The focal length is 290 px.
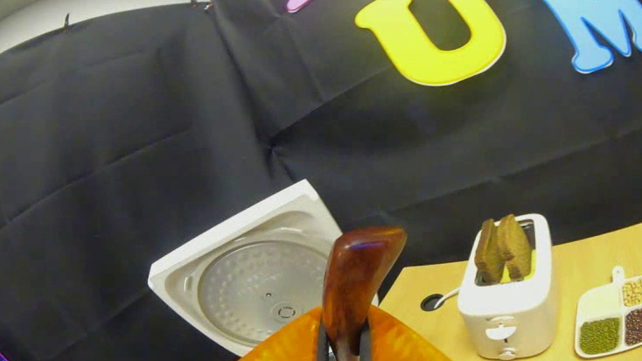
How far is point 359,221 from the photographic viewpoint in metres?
0.88

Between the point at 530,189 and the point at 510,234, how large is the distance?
379mm

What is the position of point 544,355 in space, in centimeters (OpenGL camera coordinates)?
(33.4, -30.2, -23.7)

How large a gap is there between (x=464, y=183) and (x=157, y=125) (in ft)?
3.35

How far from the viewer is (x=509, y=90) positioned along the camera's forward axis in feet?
1.68

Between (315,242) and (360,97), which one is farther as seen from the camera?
(360,97)

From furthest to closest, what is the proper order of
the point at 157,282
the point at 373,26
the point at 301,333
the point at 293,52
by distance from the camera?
1. the point at 293,52
2. the point at 373,26
3. the point at 157,282
4. the point at 301,333

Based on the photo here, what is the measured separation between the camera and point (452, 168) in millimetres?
675

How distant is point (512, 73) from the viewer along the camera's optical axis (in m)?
0.49

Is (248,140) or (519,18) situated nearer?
(519,18)

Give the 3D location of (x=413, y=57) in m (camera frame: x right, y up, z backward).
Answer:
(0.214, 0.336, -0.587)

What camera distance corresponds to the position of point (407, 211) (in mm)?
789

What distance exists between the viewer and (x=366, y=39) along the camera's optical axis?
64.5 cm

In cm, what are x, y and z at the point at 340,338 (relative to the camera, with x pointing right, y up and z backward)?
(0.7, -7.7, -10.3)

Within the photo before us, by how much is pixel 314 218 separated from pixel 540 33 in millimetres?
647

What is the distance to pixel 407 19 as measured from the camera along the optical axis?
1.804 feet

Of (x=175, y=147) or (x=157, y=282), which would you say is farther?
(x=175, y=147)

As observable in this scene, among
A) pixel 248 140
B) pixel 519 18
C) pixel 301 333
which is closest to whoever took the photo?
pixel 301 333

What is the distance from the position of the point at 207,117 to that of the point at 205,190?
30.5 cm

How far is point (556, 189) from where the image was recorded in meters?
0.53

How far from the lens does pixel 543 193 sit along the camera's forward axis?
0.55 meters

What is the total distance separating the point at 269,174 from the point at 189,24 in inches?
33.45

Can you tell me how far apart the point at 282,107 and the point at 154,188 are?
0.55 meters
